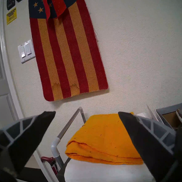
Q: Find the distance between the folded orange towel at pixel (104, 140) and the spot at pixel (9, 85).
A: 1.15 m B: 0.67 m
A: B: 0.67 m
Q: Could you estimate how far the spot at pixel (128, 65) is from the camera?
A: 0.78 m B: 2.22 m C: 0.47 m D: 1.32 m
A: C: 0.47 m
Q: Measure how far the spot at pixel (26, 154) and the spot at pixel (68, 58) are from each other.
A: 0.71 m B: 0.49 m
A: B: 0.49 m
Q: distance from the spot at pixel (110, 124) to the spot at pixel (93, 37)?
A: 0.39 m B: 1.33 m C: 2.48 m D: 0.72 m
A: A: 0.39 m
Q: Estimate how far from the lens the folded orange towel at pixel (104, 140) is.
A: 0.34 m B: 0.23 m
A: B: 0.23 m
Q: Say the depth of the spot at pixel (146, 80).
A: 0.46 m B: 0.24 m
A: A: 0.46 m
